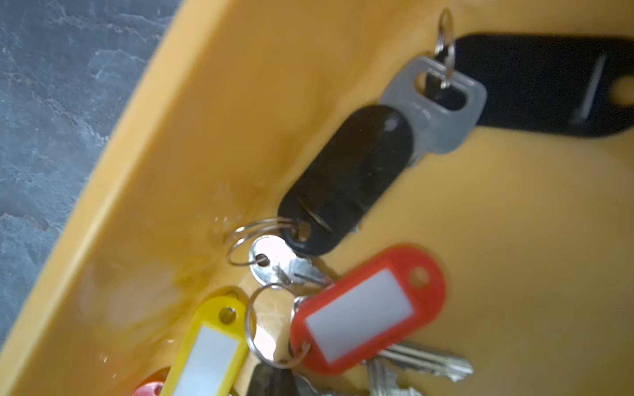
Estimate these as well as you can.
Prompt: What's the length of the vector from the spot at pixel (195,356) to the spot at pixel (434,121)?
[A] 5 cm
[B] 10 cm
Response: [B] 10 cm

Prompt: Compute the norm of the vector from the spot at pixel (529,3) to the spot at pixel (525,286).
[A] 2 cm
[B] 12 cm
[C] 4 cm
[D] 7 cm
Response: [D] 7 cm

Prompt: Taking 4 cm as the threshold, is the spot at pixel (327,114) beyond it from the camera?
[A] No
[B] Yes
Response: [B] Yes

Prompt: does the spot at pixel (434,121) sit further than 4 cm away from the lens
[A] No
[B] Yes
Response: [B] Yes

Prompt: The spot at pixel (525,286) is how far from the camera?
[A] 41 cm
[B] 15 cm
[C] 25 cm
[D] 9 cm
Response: [D] 9 cm

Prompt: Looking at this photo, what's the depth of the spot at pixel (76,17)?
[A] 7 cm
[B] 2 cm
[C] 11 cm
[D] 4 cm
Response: [C] 11 cm

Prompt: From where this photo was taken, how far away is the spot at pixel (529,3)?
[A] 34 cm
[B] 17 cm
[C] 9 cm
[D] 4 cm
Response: [C] 9 cm

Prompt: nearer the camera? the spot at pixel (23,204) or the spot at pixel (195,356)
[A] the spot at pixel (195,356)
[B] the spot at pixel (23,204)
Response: [A] the spot at pixel (195,356)

